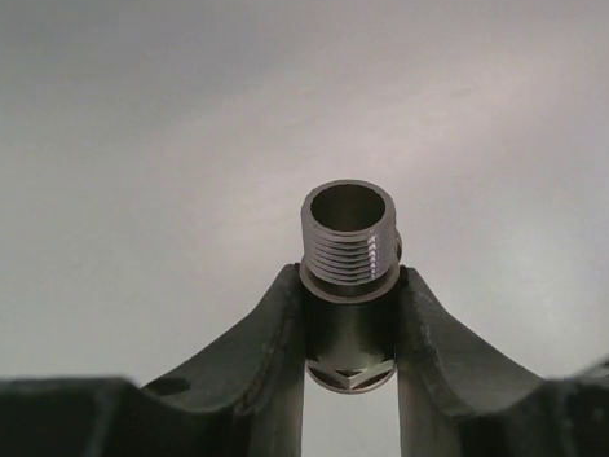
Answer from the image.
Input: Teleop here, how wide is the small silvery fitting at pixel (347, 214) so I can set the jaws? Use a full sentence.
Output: The small silvery fitting at pixel (347, 214) is approximately 2.0 cm in width.
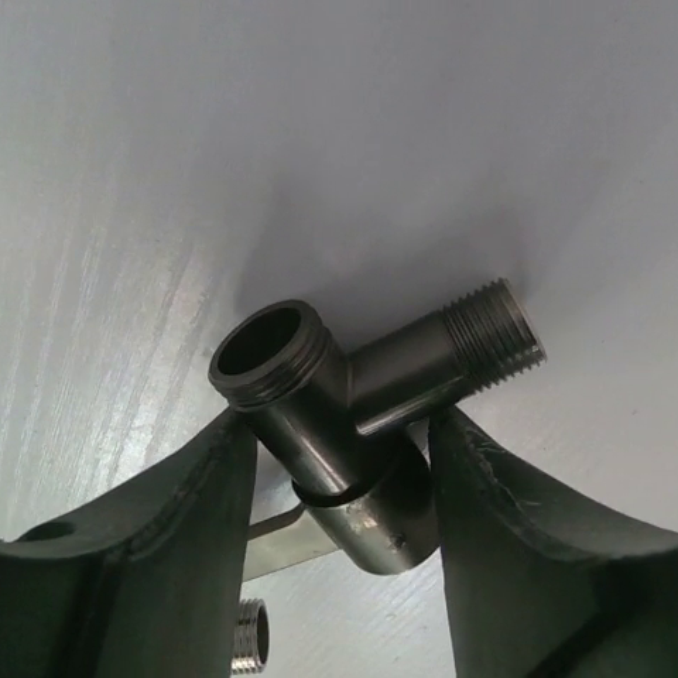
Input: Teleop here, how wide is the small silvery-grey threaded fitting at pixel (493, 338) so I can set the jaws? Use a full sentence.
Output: The small silvery-grey threaded fitting at pixel (493, 338) is approximately 1.6 cm in width.
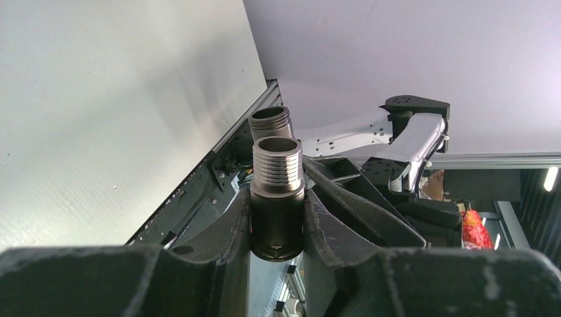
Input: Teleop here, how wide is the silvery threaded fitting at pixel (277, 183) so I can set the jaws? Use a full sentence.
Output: The silvery threaded fitting at pixel (277, 183) is approximately 2.1 cm in width.
